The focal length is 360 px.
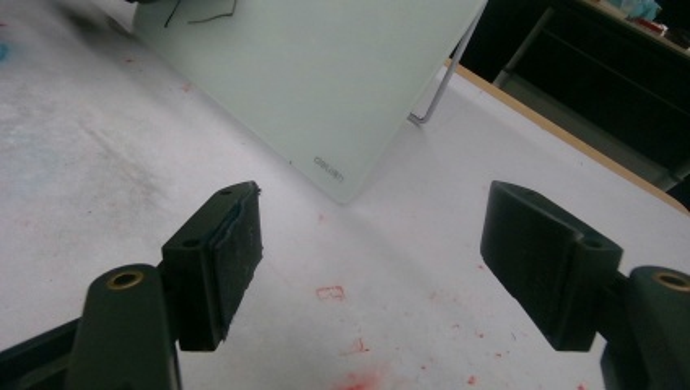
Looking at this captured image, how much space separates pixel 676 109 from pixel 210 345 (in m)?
1.839

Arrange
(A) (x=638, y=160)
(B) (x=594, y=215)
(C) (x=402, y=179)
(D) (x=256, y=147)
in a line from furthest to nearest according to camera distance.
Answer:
1. (A) (x=638, y=160)
2. (B) (x=594, y=215)
3. (C) (x=402, y=179)
4. (D) (x=256, y=147)

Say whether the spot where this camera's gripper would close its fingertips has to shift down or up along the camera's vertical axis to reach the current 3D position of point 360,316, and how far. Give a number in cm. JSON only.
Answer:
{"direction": "down", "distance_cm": 5.1}

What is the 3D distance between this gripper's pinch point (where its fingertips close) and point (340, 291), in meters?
0.073

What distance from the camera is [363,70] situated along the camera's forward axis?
0.619ft

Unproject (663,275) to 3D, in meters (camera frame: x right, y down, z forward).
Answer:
(0.061, 0.015, 0.067)

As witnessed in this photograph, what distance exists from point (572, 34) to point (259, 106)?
1626 millimetres

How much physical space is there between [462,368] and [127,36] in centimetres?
30.3

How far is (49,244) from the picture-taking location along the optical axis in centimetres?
14.1

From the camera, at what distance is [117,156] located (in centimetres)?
18.1

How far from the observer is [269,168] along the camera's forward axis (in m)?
0.213

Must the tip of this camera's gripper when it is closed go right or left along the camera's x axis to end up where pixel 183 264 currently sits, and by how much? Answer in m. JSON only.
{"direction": "left", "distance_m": 0.039}

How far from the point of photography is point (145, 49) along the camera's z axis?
252mm

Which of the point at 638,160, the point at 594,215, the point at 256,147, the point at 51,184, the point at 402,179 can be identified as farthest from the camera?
the point at 638,160

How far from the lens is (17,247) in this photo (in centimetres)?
13.7

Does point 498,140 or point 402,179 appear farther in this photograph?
point 498,140

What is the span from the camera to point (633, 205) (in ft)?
1.135

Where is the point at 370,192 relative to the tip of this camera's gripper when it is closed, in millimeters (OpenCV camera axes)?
(8, -8, 116)

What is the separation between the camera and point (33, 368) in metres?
0.055

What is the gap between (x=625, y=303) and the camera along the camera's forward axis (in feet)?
0.215

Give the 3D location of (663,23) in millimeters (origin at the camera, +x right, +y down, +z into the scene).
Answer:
(1065, -572, 1178)

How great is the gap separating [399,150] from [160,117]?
0.166m

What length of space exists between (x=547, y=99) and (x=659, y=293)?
176.2 centimetres

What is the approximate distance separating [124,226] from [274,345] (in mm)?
85

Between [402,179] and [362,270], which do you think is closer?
[362,270]

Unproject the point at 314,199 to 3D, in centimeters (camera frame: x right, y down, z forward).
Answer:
(-1.7, 0.3, 20.9)
